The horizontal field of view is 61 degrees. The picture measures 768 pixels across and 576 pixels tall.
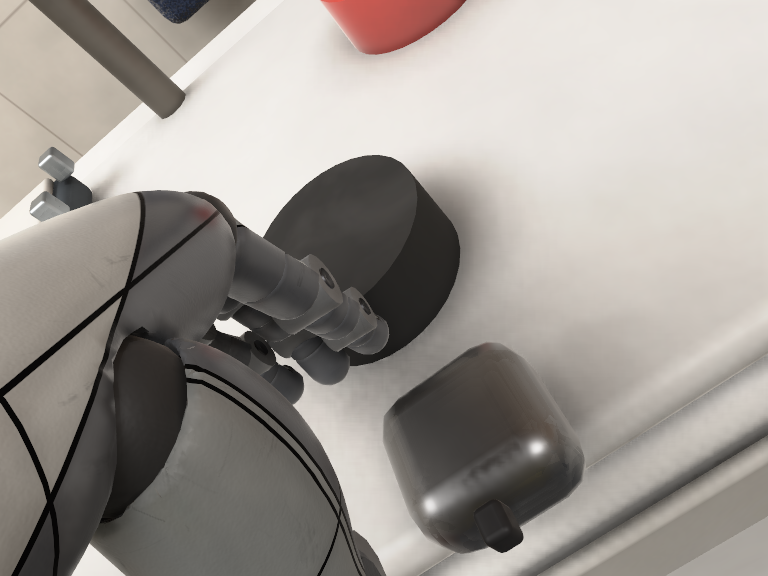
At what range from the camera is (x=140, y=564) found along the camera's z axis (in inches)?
3.30

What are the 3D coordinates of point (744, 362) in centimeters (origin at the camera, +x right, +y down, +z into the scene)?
(10.7, 2.2, 19.1)

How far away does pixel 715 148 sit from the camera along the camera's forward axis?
0.738 feet

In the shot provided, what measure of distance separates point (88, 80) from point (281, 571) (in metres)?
1.383

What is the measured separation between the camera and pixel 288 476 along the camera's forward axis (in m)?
0.090

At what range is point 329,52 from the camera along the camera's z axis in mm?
433

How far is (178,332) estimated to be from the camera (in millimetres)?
99

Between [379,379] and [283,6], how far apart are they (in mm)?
384

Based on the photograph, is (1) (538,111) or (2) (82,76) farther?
(2) (82,76)

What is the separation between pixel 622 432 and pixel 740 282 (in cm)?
5.8

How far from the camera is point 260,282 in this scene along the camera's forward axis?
0.154m

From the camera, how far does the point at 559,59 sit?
0.297 m

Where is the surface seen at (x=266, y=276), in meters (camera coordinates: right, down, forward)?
(-0.028, -0.003, 0.155)

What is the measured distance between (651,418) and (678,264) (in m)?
0.051

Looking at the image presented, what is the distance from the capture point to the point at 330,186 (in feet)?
0.926

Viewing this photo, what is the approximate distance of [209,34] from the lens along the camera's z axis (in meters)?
1.283

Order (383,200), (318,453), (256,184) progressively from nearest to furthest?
(318,453) < (383,200) < (256,184)

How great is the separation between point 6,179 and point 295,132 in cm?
119.9

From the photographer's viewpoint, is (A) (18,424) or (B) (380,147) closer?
(A) (18,424)

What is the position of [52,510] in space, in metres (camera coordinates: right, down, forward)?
(-0.033, 0.022, 0.063)

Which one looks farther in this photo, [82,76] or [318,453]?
[82,76]

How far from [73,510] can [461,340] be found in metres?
0.187

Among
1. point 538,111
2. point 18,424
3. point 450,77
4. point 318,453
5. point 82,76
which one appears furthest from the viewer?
point 82,76
